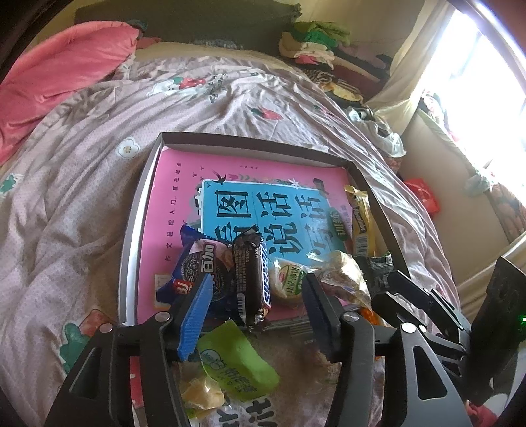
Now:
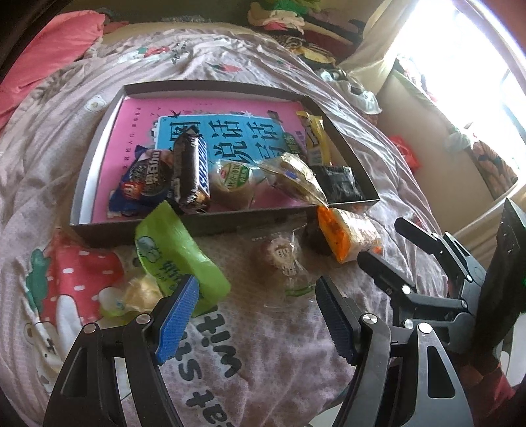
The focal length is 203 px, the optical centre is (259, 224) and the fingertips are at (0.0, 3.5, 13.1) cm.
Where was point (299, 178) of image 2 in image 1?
[354, 291]
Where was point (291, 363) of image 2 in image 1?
out of view
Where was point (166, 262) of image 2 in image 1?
[228, 369]
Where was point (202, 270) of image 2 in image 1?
[259, 373]
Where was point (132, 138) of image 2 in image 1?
[174, 206]
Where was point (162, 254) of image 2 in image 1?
[226, 364]
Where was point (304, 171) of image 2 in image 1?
[359, 280]
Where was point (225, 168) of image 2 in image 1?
[282, 270]
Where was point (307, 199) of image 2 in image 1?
[355, 302]
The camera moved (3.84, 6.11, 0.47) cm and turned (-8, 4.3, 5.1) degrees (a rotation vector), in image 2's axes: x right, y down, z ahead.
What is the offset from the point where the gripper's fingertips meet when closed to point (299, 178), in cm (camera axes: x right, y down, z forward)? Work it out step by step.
In image 1: (354, 291)
Lens distortion: too large to triangulate
Depth: about 15.5 cm
Right of the camera: about 3.2 cm
Down from the camera: about -3.7 cm
From the fingertips = (right, down, depth) - fingertips = (3.2, -3.7, 15.5) - (0.0, 3.5, 13.1) = (3.2, -7.2, 2.4) cm
Between the fingers? no
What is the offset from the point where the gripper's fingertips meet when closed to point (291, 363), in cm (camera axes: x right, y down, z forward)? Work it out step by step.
In image 1: out of view, so can't triangulate
Depth: about 13.3 cm
Right of the camera: about 2.6 cm
Down from the camera: about 11.0 cm
From the fingertips = (right, down, depth) - fingertips = (2.6, 11.0, 13.3) - (0.0, 3.5, 13.1) = (2.6, 7.5, 0.2) cm
Between the fingers? no
